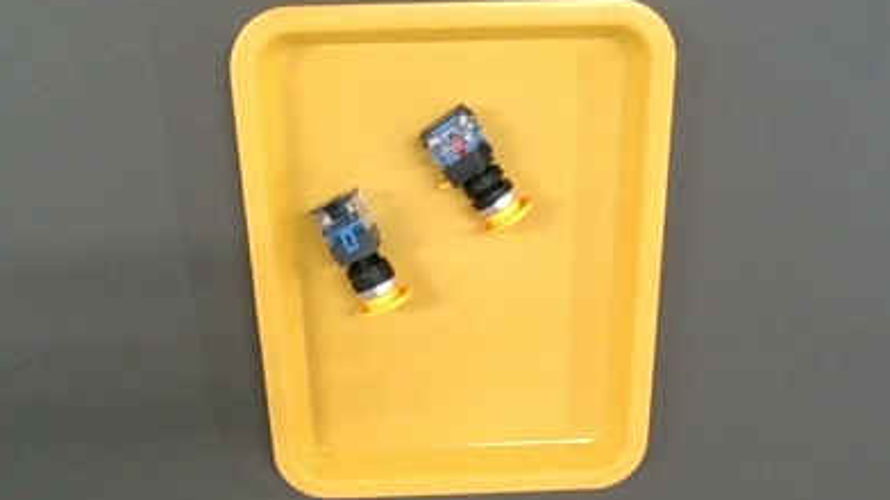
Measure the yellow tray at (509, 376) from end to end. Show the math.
Actual span ≈ 33.1 cm
Opposite edges: (452, 5), (463, 491)
Apparent span = √((463 − 452)² + (491 − 5)²) = 486 px
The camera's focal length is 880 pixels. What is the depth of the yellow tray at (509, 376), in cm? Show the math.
Distance = focal length × actual span ÷ apparent span = 880 × 33.1 ÷ 486 = 59.9 cm
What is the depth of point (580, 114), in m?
0.56
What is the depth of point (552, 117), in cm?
56.2
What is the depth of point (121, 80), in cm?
54.8
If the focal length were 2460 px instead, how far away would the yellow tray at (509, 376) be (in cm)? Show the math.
Distance = focal length × actual span ÷ apparent span = 2460 × 33.1 ÷ 486 = 167.5 cm
